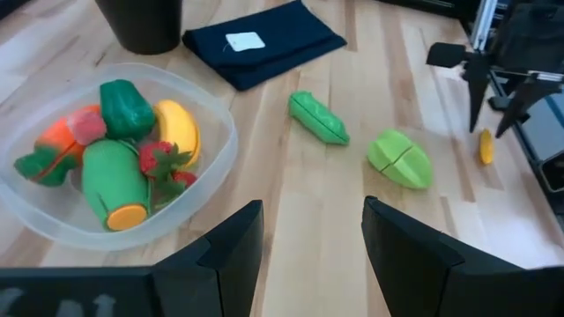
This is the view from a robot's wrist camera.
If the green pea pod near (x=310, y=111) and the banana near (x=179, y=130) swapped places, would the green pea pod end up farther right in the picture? No
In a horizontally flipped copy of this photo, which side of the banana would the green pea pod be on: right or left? Left
